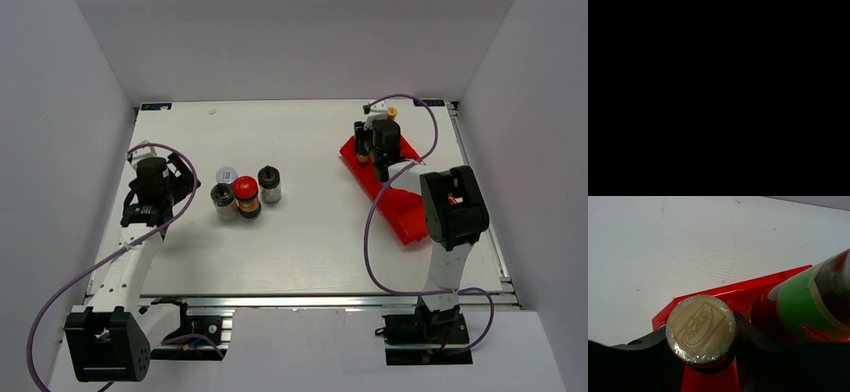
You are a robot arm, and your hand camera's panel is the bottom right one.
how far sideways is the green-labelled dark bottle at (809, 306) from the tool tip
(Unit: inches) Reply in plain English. The horizontal offset in the image from the tool tip to the green-labelled dark bottle at (809, 306) is 2 in right.
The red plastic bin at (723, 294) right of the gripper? Yes
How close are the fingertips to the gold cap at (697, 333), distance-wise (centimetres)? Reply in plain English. The gold cap at (697, 333) is located 7 cm from the end effector's fingertips.
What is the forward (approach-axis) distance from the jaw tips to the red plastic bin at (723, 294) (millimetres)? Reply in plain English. In the gripper's forward direction, the gap from the tips to the red plastic bin at (723, 294) measures 16 mm.
